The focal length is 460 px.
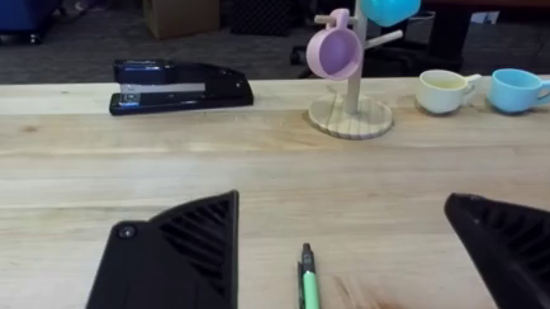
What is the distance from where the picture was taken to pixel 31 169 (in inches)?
18.80

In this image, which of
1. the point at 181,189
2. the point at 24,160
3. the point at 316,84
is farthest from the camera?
the point at 316,84

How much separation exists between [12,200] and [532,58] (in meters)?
3.15

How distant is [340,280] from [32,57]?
3123mm

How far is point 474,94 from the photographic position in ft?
2.10

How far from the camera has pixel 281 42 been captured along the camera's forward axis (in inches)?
124.27

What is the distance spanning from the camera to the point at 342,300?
0.36 metres

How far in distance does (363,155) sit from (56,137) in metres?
0.36

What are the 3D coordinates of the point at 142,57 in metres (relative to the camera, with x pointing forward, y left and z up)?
(2.940, 0.856, 0.626)

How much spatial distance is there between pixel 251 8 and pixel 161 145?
278.6 cm

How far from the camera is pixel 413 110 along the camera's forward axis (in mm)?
603

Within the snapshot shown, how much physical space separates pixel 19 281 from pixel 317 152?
31.9 cm

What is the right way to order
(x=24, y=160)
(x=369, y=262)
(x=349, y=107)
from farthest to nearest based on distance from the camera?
(x=349, y=107) > (x=24, y=160) > (x=369, y=262)

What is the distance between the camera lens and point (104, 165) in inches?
19.22

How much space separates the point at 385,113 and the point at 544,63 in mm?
2751

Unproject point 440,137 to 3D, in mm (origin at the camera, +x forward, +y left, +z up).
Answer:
(553, -191, 19)

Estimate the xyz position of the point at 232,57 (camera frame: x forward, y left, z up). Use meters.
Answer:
(2.933, 0.272, 0.614)

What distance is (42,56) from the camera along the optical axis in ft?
9.67

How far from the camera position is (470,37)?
10.496 feet

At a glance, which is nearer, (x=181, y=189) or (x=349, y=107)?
(x=181, y=189)

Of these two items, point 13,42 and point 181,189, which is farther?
point 13,42

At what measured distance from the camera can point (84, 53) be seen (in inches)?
117.88

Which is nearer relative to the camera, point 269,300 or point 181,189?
point 269,300
